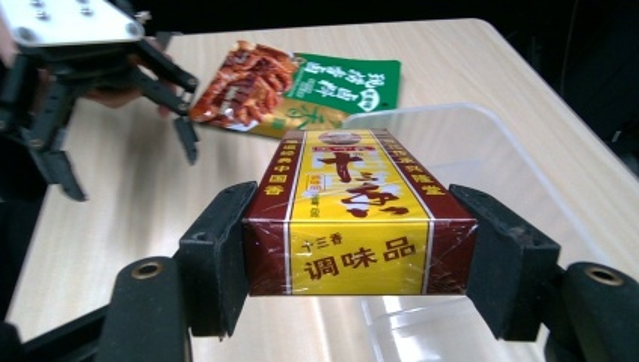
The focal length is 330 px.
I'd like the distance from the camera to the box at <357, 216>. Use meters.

I'd say 0.081m.

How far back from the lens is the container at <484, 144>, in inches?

Approximately 11.0in.

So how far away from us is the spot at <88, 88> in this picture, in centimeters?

Roughly 24.1cm.

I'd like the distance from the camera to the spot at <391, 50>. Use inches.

That's 18.9in.

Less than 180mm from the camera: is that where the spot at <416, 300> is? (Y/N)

N.

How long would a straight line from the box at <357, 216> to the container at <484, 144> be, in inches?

Roughly 9.6in in a straight line.

